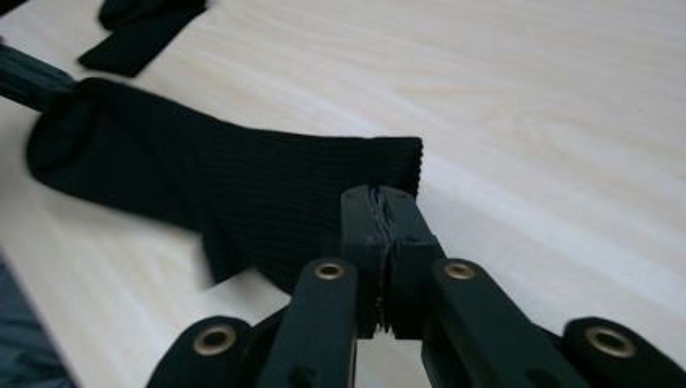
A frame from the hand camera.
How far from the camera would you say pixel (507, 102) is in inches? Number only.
8.4
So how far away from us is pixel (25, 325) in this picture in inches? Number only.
7.6
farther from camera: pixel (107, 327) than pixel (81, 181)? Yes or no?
No.
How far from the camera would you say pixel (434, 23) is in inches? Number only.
10.5
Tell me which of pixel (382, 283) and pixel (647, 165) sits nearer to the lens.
pixel (382, 283)
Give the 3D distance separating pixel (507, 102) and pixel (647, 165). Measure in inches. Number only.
3.1
